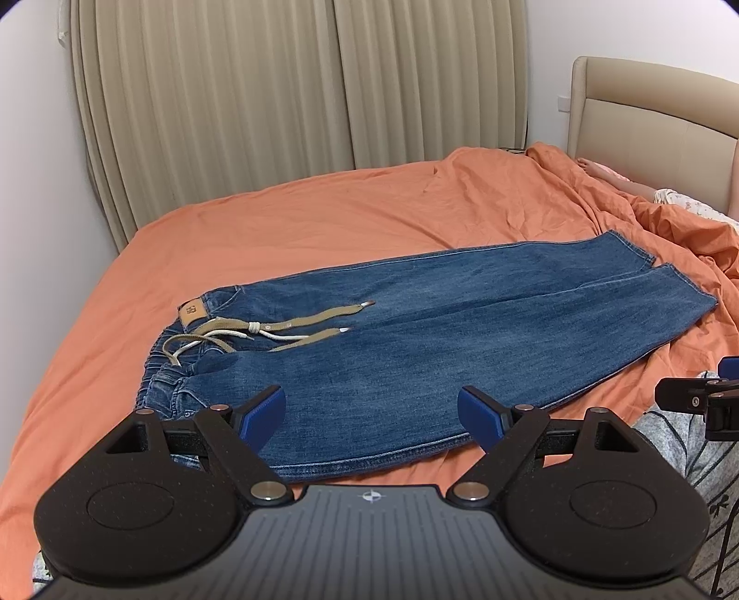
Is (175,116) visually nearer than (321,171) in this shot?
Yes

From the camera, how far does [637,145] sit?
0.977m

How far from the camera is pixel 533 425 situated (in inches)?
3.42

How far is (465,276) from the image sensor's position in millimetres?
591

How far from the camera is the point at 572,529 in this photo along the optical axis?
0.046m

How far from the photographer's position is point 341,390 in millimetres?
388

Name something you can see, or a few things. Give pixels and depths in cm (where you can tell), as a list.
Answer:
- paler cord (283, 337)
- blue jeans (416, 333): 44.7 cm

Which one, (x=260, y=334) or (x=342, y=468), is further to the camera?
(x=260, y=334)

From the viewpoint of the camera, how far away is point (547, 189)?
0.825 meters

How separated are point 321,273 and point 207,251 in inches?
12.02

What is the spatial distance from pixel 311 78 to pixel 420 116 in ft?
1.884

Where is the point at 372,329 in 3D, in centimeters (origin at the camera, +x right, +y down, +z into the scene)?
(-0.1, 2.0, 44.9)

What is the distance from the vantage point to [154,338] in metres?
0.478

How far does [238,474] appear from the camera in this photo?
0.065 meters

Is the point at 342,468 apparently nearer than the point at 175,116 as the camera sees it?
Yes

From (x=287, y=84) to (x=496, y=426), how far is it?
162.4cm

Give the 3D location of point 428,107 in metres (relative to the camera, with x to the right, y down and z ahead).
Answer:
(0.280, -1.052, 1.515)

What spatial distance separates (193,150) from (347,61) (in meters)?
0.807
